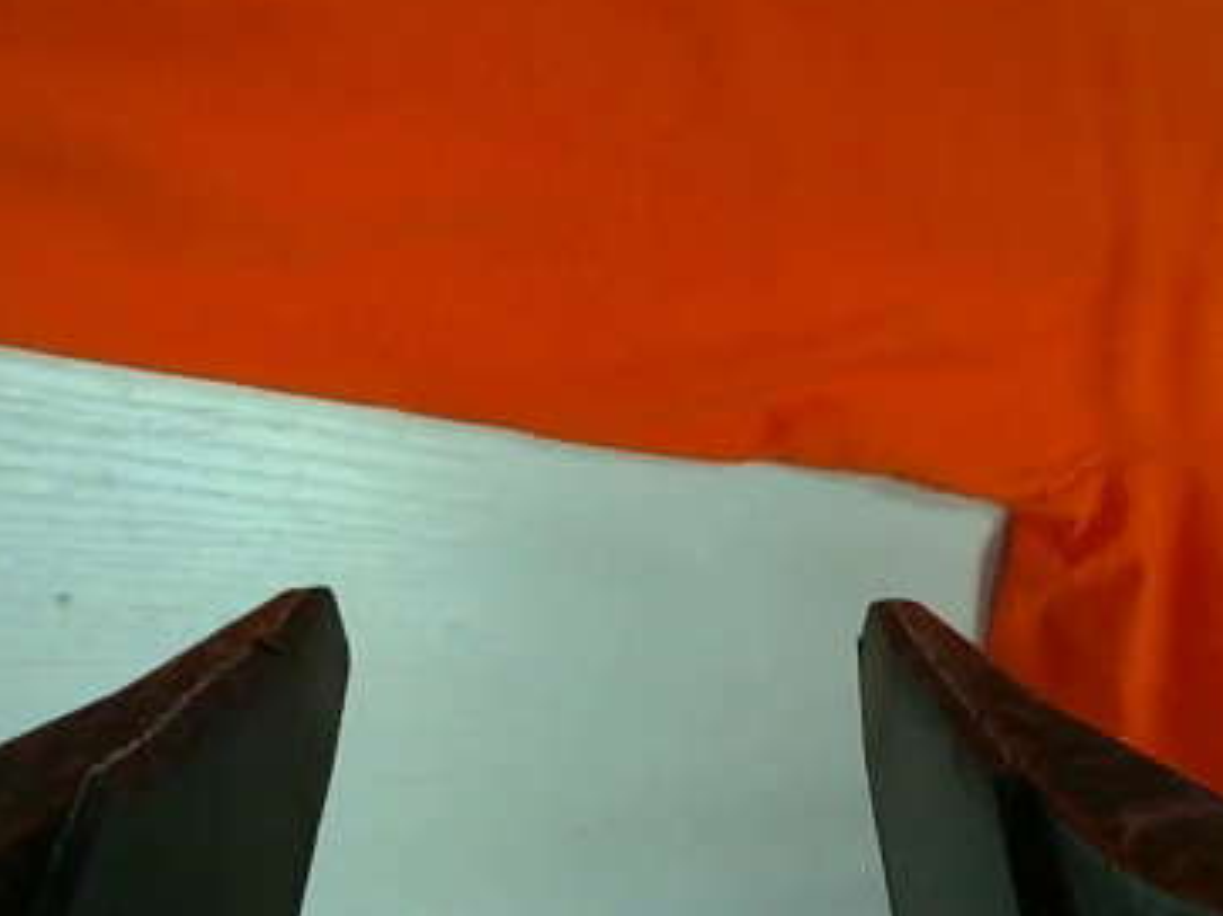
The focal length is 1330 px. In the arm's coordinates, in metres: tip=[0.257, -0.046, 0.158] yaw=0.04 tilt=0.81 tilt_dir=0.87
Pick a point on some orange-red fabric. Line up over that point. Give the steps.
Orange-red fabric: pixel (934, 69)
Going straight down, the gripper lands at: (203, 376)
Gap right in the picture ~ 0.190 m
Gap up in the picture ~ 0.055 m
Picture right, in the arm's axes = (cos(yaw), sin(yaw)) = (cos(0.04), sin(0.04)) = (0.999, 0.040)
Picture up, in the arm's axes = (-sin(yaw), cos(yaw)) = (-0.040, 0.999)
Move = gap right * picture right + gap up * picture up = 0.190 * (0.999, 0.040) + 0.055 * (-0.040, 0.999) = (0.188, 0.063) m
Target = tip + move = (0.257, -0.046) + (0.188, 0.063) = (0.445, 0.017) m
Length of the move = sqrt(0.188**2 + 0.063**2) = 0.198 m
Lined up to begin with (within 0.02 m)? 0.198 >= 0.02, so no
